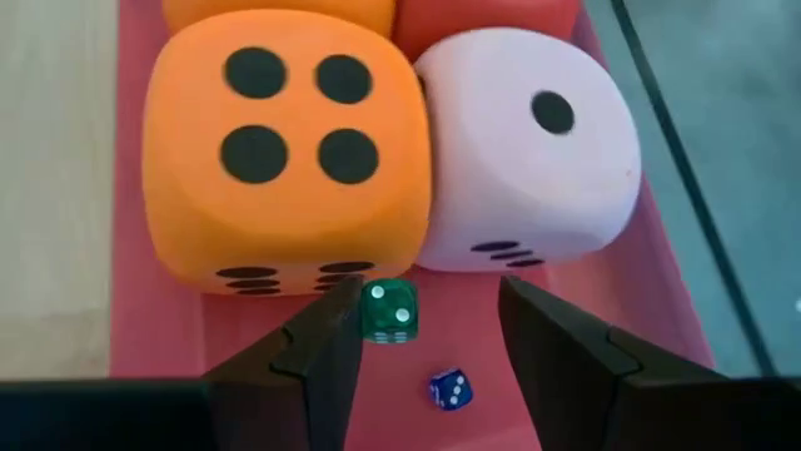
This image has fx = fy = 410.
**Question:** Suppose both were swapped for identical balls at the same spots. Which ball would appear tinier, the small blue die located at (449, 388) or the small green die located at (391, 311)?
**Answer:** the small blue die

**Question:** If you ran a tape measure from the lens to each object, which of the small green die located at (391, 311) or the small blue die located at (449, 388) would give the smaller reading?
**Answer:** the small green die

